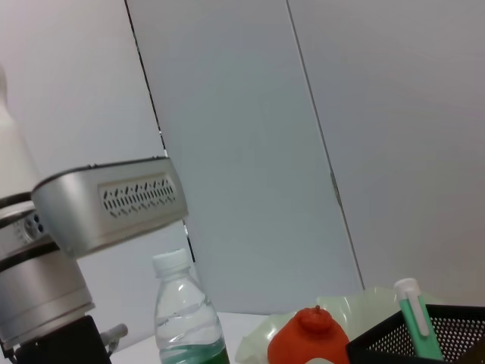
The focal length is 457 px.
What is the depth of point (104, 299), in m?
0.838
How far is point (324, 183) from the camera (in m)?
0.660
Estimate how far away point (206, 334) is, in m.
0.411
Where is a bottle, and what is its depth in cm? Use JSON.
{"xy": [186, 318], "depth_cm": 41.1}
